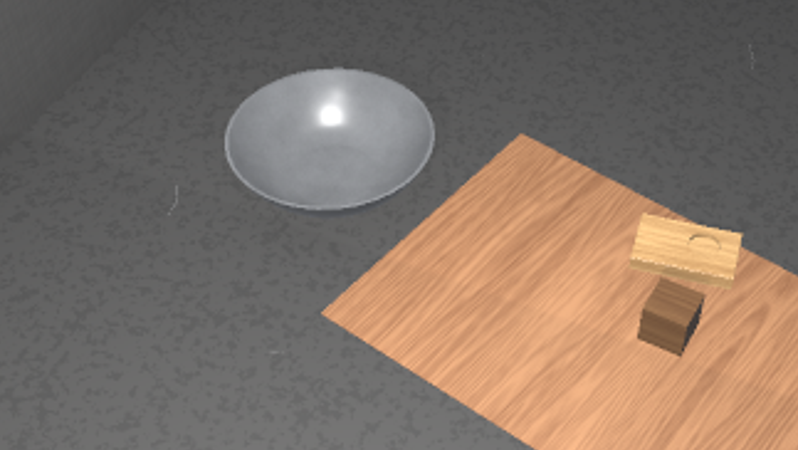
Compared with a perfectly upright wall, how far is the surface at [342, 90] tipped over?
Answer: 32°.
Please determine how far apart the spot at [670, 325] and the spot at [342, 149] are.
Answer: 34 centimetres.
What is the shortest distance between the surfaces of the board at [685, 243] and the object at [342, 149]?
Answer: 18 centimetres.
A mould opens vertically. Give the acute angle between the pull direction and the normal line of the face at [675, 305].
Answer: 1°.
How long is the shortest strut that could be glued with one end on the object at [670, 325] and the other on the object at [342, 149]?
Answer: 21 centimetres.
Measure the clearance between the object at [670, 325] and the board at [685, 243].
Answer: 4 centimetres.
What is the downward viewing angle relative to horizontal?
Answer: 46°.
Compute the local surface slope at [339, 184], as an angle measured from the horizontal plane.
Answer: 0°.
